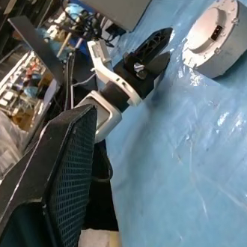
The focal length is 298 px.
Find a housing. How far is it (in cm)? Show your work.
Position in the image: (220, 38)
Edge pixels: (194, 68), (245, 5)
Size in the image = sqrt((245 - 194)**2 + (68 - 5)**2) = 81 px
Actual size ~ 8.0 cm
Depth = focal length * actual size / size in the image = 298 * 8.0 / 81 = 29.4 cm
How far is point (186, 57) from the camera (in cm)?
33.0
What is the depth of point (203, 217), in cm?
24.0
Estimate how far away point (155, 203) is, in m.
0.311
